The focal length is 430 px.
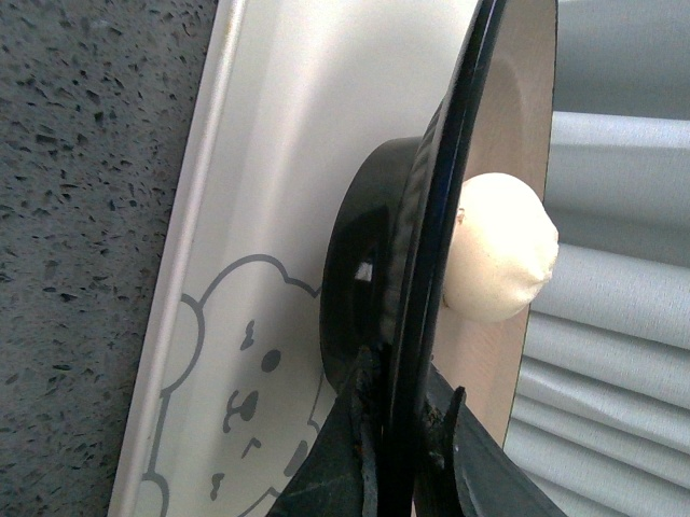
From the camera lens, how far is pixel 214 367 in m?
0.134

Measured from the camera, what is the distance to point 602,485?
0.303m

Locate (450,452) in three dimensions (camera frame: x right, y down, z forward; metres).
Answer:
(0.016, 0.029, 0.064)

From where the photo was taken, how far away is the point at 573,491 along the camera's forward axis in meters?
0.317

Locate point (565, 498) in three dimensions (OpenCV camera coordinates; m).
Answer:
(0.165, 0.176, 0.319)

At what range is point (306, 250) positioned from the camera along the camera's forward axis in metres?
0.159

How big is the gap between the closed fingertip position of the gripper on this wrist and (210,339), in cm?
5.7

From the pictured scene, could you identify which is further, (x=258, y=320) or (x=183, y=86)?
(x=258, y=320)

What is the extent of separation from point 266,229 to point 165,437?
0.225 feet

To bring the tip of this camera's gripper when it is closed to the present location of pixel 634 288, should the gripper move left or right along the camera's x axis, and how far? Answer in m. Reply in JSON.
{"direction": "right", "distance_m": 0.197}

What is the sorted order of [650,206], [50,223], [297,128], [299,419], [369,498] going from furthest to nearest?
[650,206], [299,419], [297,128], [50,223], [369,498]

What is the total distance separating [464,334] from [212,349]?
0.393 ft

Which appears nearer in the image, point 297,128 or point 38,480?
point 38,480

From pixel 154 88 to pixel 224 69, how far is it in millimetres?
17

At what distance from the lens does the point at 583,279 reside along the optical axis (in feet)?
1.051

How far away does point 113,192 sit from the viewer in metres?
0.100

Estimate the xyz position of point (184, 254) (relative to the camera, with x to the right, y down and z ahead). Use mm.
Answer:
(-40, -2, 107)

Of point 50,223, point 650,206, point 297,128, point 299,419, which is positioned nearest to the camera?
point 50,223

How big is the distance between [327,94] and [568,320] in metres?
0.271

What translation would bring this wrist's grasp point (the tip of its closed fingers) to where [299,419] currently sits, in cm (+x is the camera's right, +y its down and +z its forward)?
(-2.8, 4.5, 8.5)

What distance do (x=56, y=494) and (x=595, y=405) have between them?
323mm

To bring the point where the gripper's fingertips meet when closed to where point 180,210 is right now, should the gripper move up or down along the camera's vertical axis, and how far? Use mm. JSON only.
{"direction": "up", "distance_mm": 36}

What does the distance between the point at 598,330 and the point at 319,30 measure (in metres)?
0.290

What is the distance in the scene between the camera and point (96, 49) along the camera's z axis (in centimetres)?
9.0

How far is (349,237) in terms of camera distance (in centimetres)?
13.0

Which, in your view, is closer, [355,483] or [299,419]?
[355,483]

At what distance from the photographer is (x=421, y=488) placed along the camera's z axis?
2.78 inches
